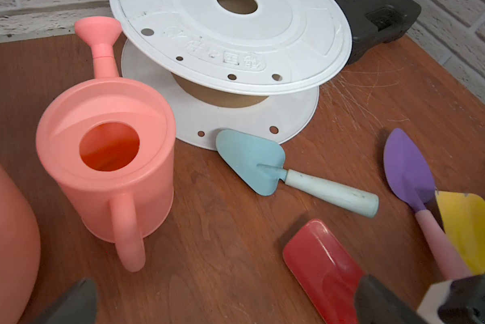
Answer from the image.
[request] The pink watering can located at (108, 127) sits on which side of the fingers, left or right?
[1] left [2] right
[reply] 1
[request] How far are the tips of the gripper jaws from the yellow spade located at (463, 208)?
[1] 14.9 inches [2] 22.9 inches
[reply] 1
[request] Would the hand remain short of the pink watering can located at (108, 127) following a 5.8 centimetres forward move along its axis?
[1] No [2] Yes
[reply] 2
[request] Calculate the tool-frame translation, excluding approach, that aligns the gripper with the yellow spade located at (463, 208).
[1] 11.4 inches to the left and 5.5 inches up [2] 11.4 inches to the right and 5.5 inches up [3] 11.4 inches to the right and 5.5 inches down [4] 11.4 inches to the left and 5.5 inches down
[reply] 3
